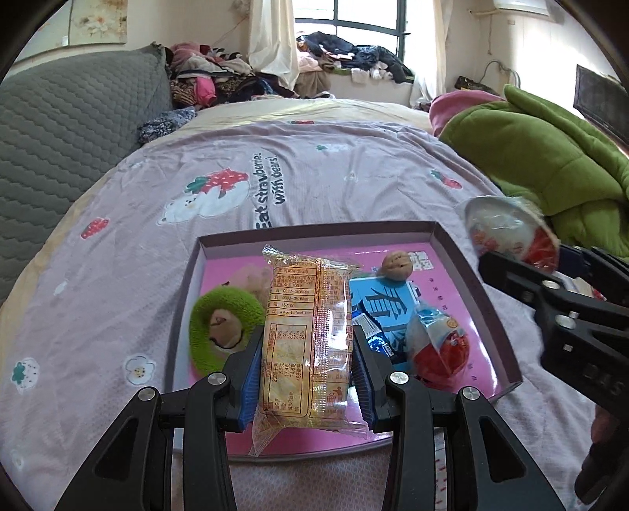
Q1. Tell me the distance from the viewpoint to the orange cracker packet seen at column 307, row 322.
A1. 10.4 centimetres

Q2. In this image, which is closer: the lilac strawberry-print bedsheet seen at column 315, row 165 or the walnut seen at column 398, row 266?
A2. the walnut

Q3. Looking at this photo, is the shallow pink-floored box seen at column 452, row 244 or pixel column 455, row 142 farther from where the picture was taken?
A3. pixel column 455, row 142

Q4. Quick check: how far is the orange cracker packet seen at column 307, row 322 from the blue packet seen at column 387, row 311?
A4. 14.9 centimetres

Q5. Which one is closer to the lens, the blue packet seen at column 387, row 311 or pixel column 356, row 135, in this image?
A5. the blue packet seen at column 387, row 311

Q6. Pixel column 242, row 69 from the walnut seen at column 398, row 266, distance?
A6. 191.1 centimetres

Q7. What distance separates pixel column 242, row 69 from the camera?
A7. 129.3 centimetres

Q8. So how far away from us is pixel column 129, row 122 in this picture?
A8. 69.2 centimetres

